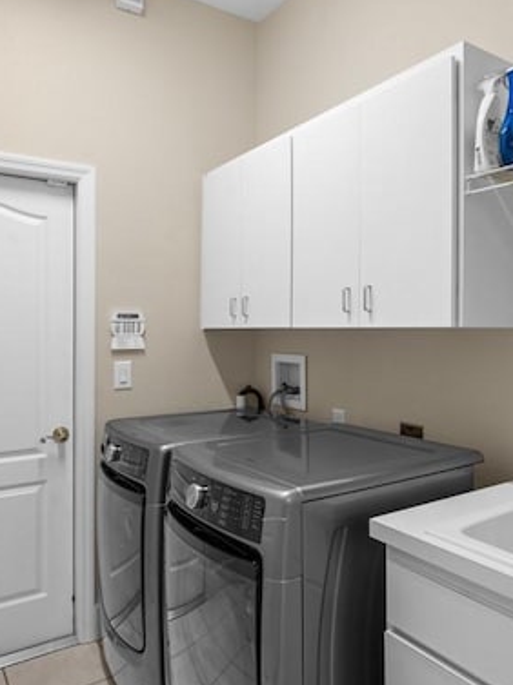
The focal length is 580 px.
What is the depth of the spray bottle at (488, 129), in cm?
149.2
